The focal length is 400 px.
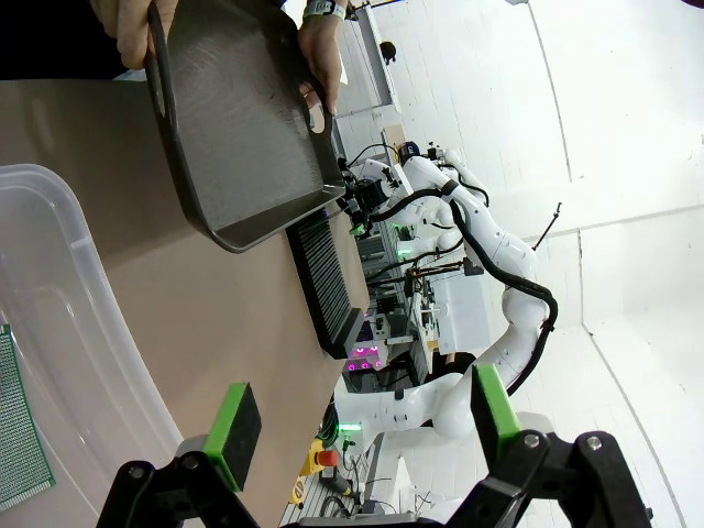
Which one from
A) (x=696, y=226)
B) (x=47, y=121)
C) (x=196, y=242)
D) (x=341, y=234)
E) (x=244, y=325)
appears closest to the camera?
(x=47, y=121)

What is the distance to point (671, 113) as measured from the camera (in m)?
3.256

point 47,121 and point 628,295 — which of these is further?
point 628,295

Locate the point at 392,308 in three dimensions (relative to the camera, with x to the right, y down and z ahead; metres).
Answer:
(0.284, 0.273, 2.815)

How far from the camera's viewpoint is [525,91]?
3.623m

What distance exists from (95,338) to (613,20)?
4994 mm

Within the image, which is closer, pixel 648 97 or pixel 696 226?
pixel 648 97

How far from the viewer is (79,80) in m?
0.282

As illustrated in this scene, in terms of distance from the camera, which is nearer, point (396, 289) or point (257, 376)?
point (257, 376)

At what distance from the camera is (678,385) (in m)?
2.914

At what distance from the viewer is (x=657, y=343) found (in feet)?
11.582

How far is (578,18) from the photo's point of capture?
317.4 cm

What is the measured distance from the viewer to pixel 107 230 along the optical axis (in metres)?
0.316

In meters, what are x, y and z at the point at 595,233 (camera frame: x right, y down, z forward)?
(2.783, -0.414, 3.969)

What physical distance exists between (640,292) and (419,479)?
3.495m

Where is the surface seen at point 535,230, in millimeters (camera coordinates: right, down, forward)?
(2034, -440, 4110)

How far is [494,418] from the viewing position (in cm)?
11.0

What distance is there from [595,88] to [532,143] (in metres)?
1.002

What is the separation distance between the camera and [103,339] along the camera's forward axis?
0.679 ft

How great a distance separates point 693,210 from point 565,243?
188.2 centimetres

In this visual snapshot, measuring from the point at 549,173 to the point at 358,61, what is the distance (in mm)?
2316

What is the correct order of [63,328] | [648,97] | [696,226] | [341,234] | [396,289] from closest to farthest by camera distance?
[63,328], [341,234], [396,289], [648,97], [696,226]

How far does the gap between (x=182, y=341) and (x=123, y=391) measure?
0.180 meters
